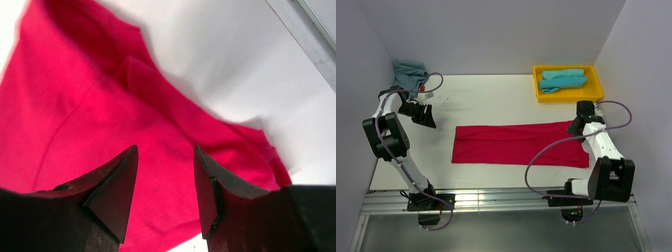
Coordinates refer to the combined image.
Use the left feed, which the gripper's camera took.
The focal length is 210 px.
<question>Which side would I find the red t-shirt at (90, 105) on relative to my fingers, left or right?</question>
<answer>left</answer>
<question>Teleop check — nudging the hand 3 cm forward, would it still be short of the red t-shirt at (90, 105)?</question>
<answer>yes</answer>
